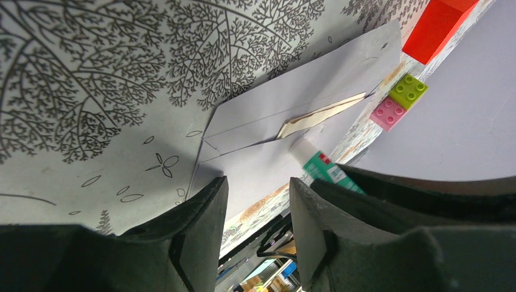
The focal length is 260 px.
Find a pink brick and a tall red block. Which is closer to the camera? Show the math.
Pink brick: at (387, 114), depth ≈ 34.7 cm
Tall red block: at (439, 18), depth ≈ 19.5 cm
Depths: 19.5 < 34.7
Answer: tall red block
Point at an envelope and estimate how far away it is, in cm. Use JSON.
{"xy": [242, 153], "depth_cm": 14.7}
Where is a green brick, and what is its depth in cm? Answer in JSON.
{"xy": [409, 89], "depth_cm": 33.0}
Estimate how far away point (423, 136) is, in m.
0.610
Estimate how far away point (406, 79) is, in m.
0.332
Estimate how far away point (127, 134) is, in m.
0.078
